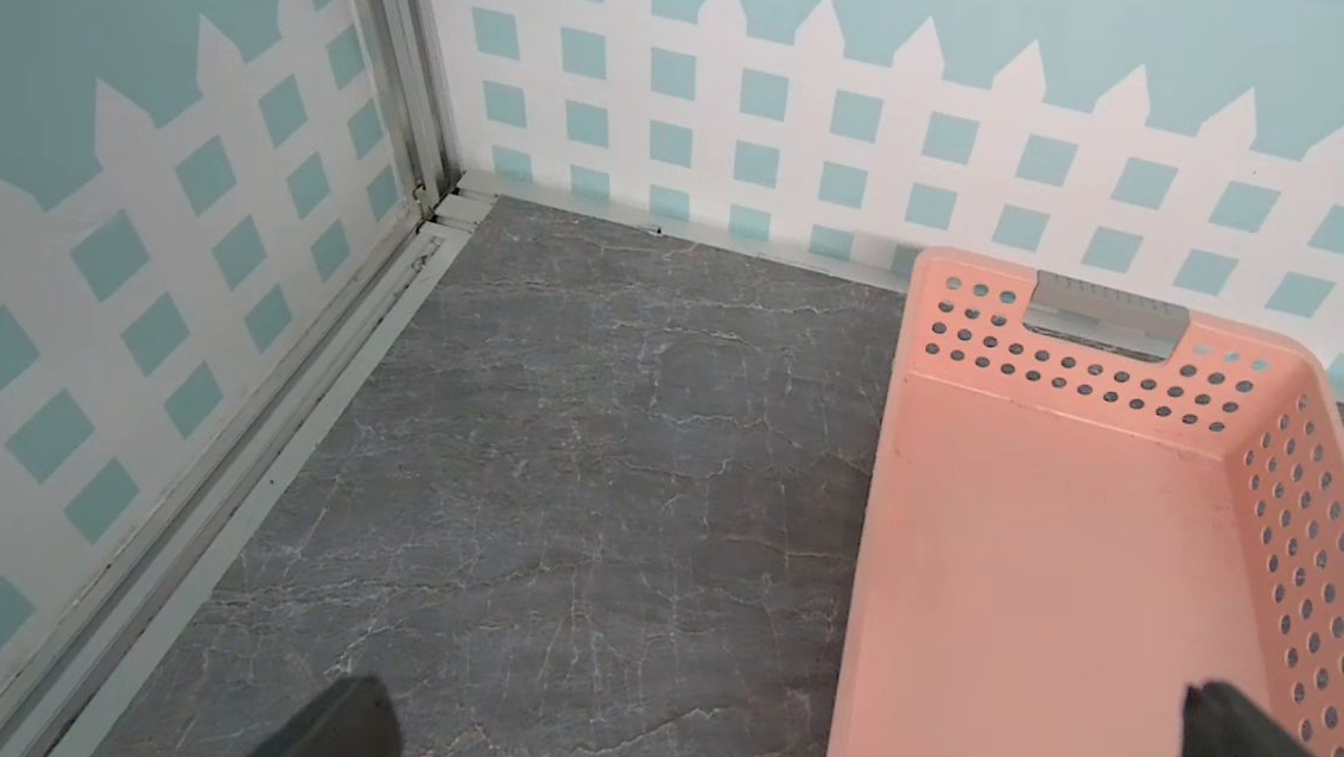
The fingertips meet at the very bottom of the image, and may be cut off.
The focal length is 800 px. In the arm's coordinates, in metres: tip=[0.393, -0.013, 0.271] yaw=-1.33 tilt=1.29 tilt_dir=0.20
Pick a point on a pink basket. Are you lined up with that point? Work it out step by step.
Pink basket: at (1313, 573)
Where the gripper would land if lowered vertically: below the picture
Error right in the picture: about 0.272 m
Error up in the picture: about 0.140 m
Picture right, in the arm's axes = (cos(yaw), sin(yaw)) = (cos(-1.33), sin(-1.33)) = (0.238, -0.971)
Picture up, in the arm's axes = (-sin(yaw), cos(yaw)) = (0.971, 0.238)
Move = error right * picture right + error up * picture up = 0.272 * (0.238, -0.971) + 0.140 * (0.971, 0.238) = (0.201, -0.231) m
Goal = tip + move = (0.393, -0.013) + (0.201, -0.231) = (0.594, -0.244) m
Length of the move = sqrt(0.201^2 + (-0.231)^2) = 0.306 m
Lined up (within 0.02 m)? 0.306 >= 0.02, so no
